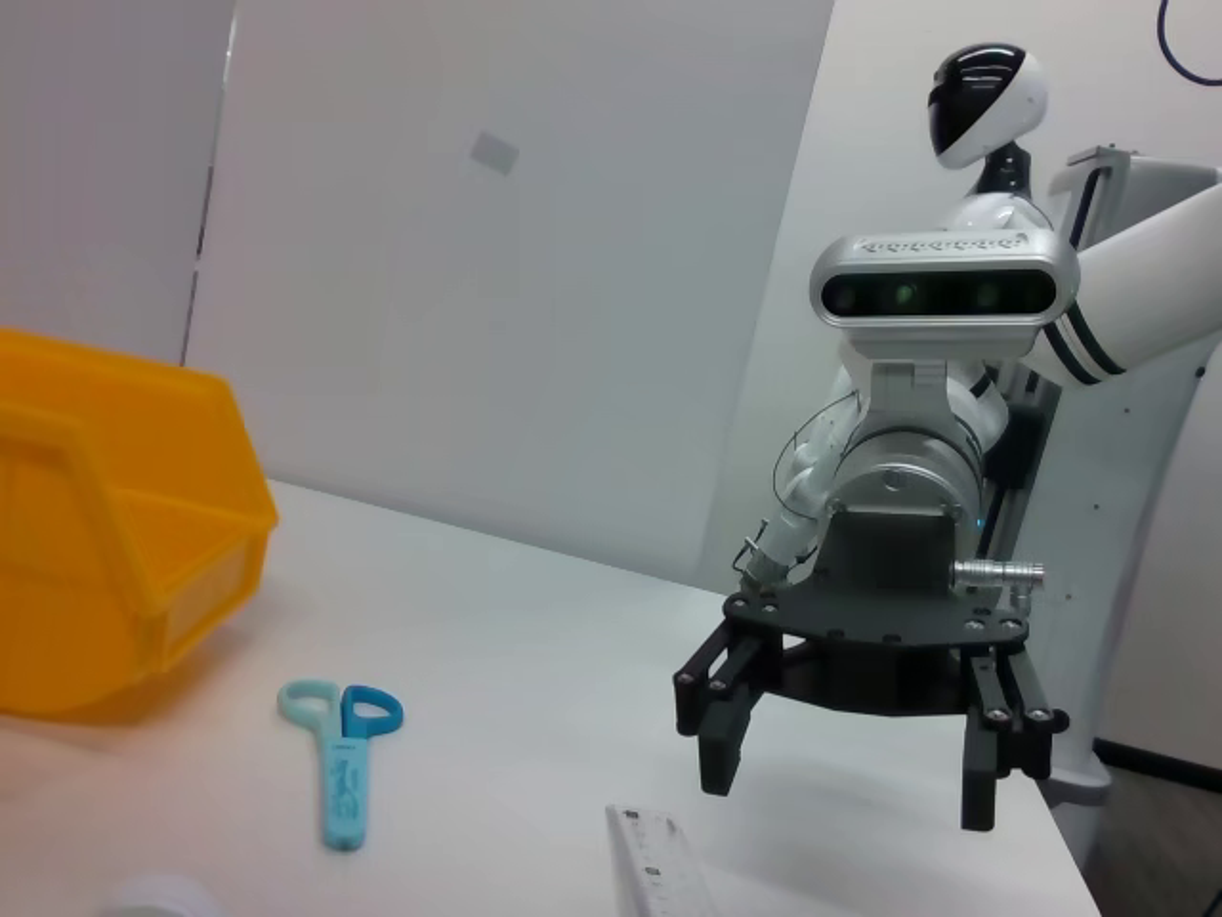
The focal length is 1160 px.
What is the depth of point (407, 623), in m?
0.638
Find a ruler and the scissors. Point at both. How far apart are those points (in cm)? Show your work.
Ruler: pixel (659, 879), depth ≈ 41.3 cm
Scissors: pixel (340, 734), depth ≈ 47.6 cm
Offset across the image ≈ 13.2 cm
Depth offset = 47.6 − 41.3 = 6.3 cm
Distance = √(offset across the image² + depth offset²) = √(13.2² + 6.3²) = 14.6 cm
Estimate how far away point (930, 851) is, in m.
0.506
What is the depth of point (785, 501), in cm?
205.4
